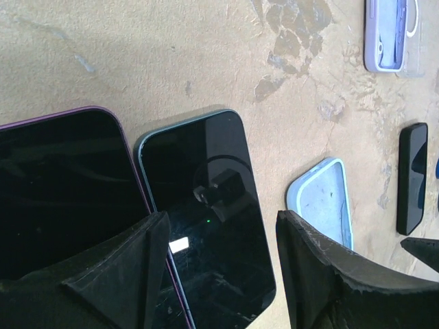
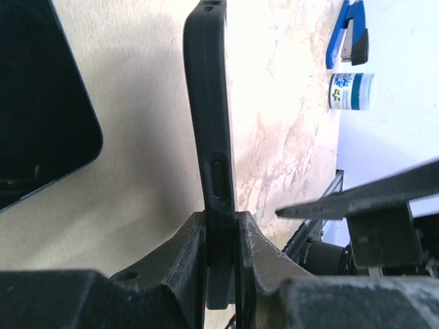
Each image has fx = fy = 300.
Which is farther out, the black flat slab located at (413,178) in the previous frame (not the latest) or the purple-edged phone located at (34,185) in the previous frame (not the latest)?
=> the black flat slab
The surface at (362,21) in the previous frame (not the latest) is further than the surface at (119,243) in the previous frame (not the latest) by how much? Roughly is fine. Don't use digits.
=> seventeen centimetres
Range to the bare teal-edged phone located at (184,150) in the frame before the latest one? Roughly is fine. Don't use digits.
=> sixteen centimetres
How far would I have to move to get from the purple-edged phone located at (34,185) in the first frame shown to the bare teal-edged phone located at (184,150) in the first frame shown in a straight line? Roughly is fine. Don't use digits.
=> seven centimetres
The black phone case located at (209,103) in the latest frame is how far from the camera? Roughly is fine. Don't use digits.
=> nine centimetres
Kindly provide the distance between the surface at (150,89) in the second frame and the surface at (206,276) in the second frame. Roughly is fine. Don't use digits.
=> eleven centimetres
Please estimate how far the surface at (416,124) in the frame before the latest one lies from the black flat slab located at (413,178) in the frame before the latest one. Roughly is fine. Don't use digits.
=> seven centimetres
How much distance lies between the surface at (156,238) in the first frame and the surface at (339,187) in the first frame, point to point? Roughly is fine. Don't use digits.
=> twenty centimetres
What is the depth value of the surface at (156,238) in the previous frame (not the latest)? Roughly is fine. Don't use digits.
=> thirteen centimetres
